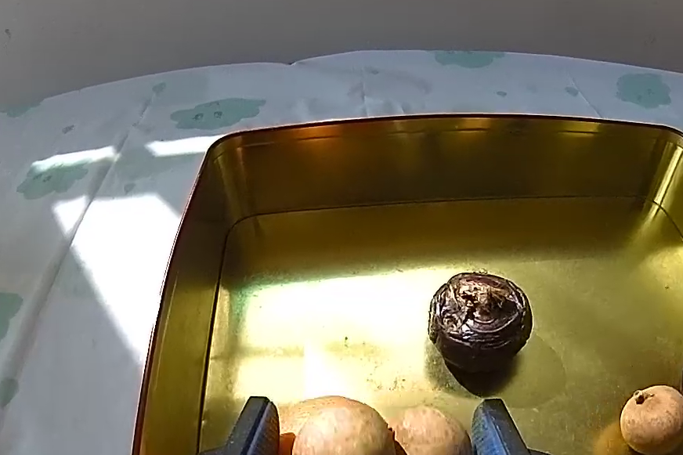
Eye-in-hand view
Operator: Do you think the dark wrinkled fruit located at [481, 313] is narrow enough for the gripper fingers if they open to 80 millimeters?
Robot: yes
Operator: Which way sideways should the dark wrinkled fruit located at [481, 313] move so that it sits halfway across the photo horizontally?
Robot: left
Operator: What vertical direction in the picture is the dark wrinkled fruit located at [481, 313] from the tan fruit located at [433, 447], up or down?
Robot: up
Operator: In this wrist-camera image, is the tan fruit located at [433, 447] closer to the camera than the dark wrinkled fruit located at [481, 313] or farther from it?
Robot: closer
